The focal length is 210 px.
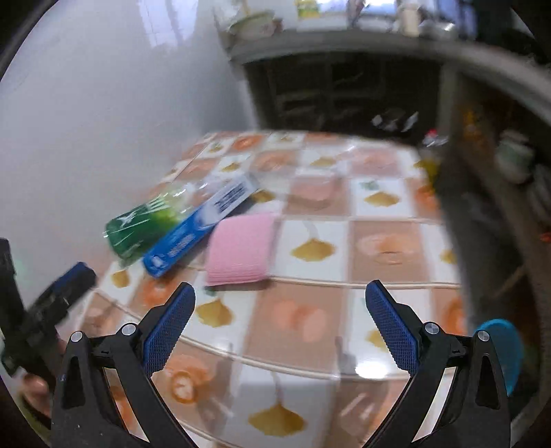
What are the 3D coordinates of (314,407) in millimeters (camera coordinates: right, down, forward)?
(29, 160, 137)

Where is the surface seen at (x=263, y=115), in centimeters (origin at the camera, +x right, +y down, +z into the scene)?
(-11.4, -68.2, 116.6)

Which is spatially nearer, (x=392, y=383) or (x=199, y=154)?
(x=392, y=383)

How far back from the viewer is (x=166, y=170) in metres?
0.531

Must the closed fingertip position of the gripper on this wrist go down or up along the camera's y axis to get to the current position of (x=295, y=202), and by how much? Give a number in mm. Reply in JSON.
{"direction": "up", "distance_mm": 74}

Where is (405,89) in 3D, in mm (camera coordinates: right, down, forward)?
(759, -847, 932)

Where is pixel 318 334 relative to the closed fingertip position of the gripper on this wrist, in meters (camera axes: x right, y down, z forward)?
(0.035, 0.068, 0.059)

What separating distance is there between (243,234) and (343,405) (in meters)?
0.217

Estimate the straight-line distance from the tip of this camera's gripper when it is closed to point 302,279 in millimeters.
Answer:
109

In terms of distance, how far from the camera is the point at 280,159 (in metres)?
0.414

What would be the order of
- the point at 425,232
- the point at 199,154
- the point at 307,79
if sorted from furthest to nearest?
the point at 307,79 → the point at 199,154 → the point at 425,232

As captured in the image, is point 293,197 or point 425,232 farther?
point 293,197

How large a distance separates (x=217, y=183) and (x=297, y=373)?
35.4 centimetres

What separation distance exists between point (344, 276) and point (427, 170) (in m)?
0.887

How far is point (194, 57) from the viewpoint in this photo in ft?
1.791

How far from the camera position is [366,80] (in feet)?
3.168

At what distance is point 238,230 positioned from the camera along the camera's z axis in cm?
26.0

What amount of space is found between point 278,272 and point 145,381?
0.684ft

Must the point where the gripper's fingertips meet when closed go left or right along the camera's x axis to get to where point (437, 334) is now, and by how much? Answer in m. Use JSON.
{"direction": "right", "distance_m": 0.059}

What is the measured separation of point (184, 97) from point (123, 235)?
1.755ft

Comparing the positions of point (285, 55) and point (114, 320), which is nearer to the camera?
point (114, 320)

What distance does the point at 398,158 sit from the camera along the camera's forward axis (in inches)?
13.75

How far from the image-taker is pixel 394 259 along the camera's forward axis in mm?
223

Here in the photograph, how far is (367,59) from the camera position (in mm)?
812

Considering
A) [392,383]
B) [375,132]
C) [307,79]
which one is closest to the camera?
[392,383]

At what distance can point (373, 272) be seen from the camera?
219mm

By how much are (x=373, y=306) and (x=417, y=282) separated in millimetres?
144
